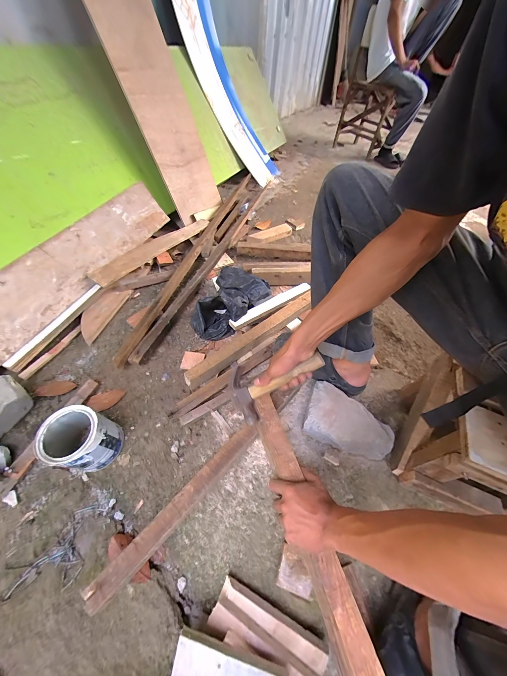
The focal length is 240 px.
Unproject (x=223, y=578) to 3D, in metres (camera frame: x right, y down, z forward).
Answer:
(-0.055, 0.449, 0.445)

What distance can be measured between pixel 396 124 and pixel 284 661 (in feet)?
9.448

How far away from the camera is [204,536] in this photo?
47.5cm

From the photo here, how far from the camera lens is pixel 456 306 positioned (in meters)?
0.375

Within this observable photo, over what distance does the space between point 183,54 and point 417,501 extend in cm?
210.4

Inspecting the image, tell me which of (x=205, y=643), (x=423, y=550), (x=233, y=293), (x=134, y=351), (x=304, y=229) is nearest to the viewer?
(x=423, y=550)

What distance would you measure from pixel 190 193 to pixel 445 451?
1.256 meters

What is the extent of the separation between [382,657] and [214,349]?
0.650 meters

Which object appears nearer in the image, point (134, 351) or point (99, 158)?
point (134, 351)

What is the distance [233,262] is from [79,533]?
3.002 feet

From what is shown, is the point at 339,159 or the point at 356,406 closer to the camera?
the point at 356,406

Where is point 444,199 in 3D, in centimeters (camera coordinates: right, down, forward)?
(20.9, -15.1, 26.1)

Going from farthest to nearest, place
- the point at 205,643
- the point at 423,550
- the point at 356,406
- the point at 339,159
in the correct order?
the point at 339,159 > the point at 356,406 > the point at 205,643 > the point at 423,550

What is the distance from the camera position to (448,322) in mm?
393

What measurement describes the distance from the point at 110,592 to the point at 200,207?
1321 mm

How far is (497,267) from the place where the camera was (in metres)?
0.366

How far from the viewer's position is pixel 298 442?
1.936 feet

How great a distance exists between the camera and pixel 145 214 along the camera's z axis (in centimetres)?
94.9

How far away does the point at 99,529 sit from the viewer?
48.1cm

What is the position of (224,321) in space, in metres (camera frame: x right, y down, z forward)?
(-0.092, -0.051, 0.750)

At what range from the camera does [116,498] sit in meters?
0.513

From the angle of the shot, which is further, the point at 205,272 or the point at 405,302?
the point at 205,272

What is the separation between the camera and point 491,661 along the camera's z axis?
246 mm
